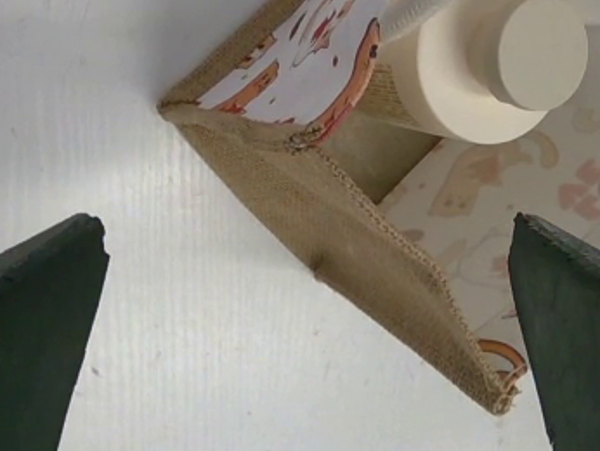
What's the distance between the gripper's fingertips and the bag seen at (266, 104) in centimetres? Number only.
11.5

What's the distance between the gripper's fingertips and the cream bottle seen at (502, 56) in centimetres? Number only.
10.5

